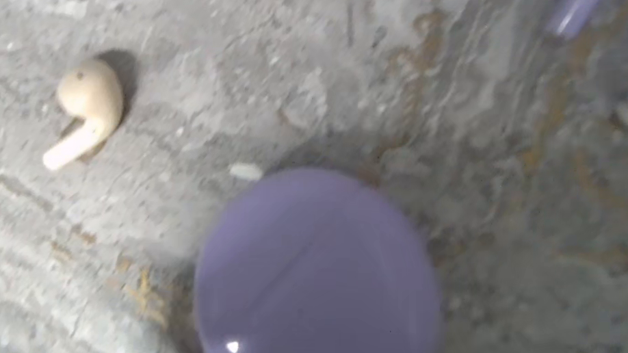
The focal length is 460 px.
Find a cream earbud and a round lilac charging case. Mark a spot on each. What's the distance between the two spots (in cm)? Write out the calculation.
Cream earbud: at (85, 108), depth ≈ 11.6 cm
Round lilac charging case: at (319, 302), depth ≈ 8.7 cm
Gap in the image plane ≈ 6.6 cm
Depth gap = 11.6 − 8.7 = 2.9 cm
Total distance = √(gap in the image plane² + depth gap²) = √(6.6² + 2.9²) = 7.2 cm
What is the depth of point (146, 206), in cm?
12.1
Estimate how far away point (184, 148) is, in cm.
11.9
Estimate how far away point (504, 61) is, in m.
0.098
